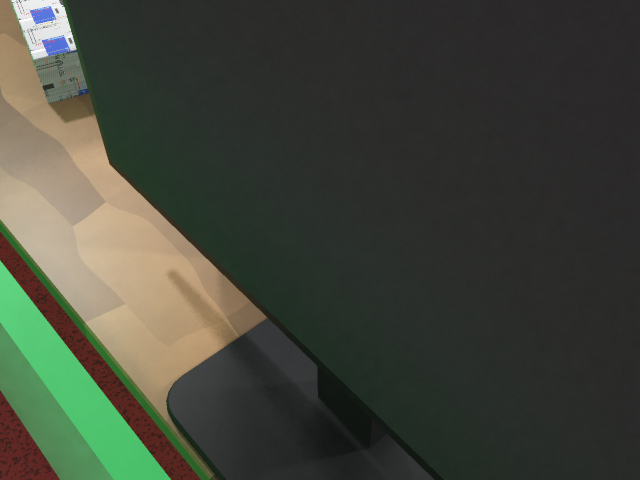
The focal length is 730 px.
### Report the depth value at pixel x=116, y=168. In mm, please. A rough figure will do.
609

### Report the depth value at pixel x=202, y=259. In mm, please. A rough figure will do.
641

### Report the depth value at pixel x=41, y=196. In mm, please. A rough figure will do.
698

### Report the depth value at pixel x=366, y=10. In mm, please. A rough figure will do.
265

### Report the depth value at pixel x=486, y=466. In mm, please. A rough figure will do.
366

